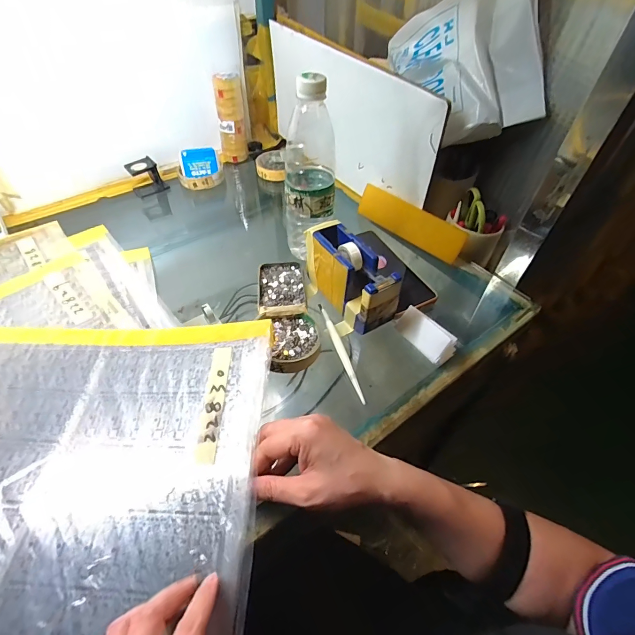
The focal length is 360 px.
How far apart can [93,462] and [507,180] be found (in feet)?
2.075

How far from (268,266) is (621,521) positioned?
3.578 feet

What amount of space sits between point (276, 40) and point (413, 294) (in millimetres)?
523

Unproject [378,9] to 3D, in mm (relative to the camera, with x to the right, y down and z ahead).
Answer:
(109, -553, 654)

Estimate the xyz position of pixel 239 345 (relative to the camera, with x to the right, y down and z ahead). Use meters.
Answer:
(-0.082, 0.029, 0.380)

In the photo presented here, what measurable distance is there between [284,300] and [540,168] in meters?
0.388

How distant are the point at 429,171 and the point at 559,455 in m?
0.897

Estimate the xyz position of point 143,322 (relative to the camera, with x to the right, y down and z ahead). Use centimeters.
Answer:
(-21.3, 0.7, 44.6)

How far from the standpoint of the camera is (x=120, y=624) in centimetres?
22.0

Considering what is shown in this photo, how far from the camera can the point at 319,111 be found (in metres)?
0.639

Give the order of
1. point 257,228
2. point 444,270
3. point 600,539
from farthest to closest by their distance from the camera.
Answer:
point 600,539, point 257,228, point 444,270

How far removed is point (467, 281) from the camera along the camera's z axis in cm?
54.9

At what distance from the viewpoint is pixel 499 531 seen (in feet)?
0.998

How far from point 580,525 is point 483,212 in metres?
0.991

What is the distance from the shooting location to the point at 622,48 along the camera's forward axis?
32.0cm

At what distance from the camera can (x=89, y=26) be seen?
2.439 feet

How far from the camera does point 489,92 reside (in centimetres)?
46.8

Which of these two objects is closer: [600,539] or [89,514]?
[89,514]

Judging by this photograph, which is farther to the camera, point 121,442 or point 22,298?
point 22,298

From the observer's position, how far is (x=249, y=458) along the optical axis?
0.311 m

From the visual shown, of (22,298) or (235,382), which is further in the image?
(22,298)

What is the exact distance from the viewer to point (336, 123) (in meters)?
0.629

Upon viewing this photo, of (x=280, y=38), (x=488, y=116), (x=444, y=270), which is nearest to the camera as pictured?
(x=488, y=116)
